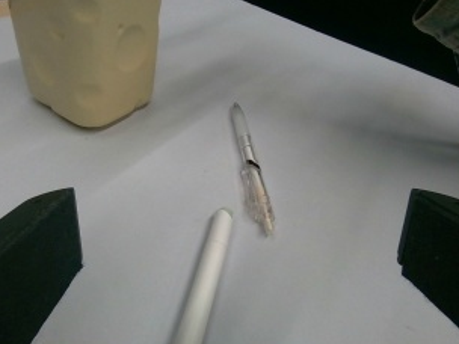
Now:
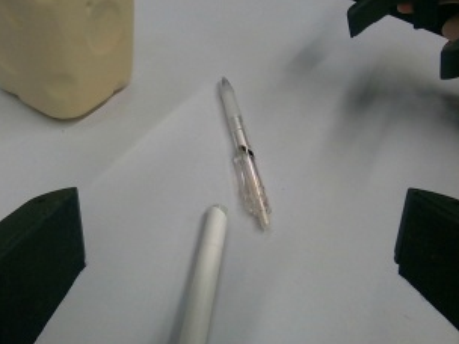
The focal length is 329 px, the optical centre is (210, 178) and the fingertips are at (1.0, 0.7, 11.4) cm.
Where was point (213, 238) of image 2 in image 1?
[219, 236]
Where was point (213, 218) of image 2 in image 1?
[220, 218]
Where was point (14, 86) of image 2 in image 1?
[48, 97]
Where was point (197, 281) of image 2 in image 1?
[199, 278]
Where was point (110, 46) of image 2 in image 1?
[136, 65]
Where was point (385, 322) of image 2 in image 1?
[388, 323]
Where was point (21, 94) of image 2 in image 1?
[54, 104]
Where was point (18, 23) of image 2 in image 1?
[61, 37]
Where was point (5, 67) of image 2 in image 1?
[42, 78]
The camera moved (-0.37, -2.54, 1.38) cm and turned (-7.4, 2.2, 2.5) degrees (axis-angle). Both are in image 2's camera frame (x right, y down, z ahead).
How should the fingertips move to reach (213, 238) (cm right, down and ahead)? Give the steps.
In image 1: (219, 236)
Lens distortion: small
Corrected for the turn = (219, 236) rotated by (7.4, -2.2, -2.5) degrees = (208, 193)
Parallax in y = 193 - 238 = -45 px
Pixels from centre = 193 - 178 = 15 px
Depth = (focal length * move down - pixels from centre * move ahead) / parallax = (329 * (-2.54) - 15 * 1.38) / (-45) = (-835.66 - 20.7) / (-45) = -856.36 / (-45) = 19.0 cm
Right of the camera = (x - centre x) * depth / focal length = (213 - 210) * 19.0 / 329 = 0.2 cm
Down from the camera = (y - centre y) * depth / focal length = (238 - 178) * 19.0 / 329 = 3.5 cm
From the fingertips = (right, down, depth) - fingertips = (0.2, 3.5, 19.0) - (1.0, 0.7, 11.4) = (-0.8, 2.8, 7.6) cm
Between the fingers? no
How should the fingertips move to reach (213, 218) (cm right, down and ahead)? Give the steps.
In image 1: (220, 218)
Lens distortion: small
Corrected for the turn = (220, 218) rotated by (7.4, -2.2, -2.5) degrees = (208, 175)
Parallax in y = 175 - 218 = -43 px
Pixels from centre = 175 - 178 = -3 px
Depth = (focal length * move down - pixels from centre * move ahead) / parallax = (329 * (-2.54) - (-3) * 1.38) / (-43) = (-835.66 - (-4.14)) / (-43) = -831.52 / (-43) = 19.3 cm
Right of the camera = (x - centre x) * depth / focal length = (213 - 210) * 19.3 / 329 = 0.2 cm
Down from the camera = (y - centre y) * depth / focal length = (218 - 178) * 19.3 / 329 = 2.3 cm
From the fingertips = (right, down, depth) - fingertips = (0.2, 2.3, 19.3) - (1.0, 0.7, 11.4) = (-0.8, 1.6, 7.9) cm
Between the fingers? no
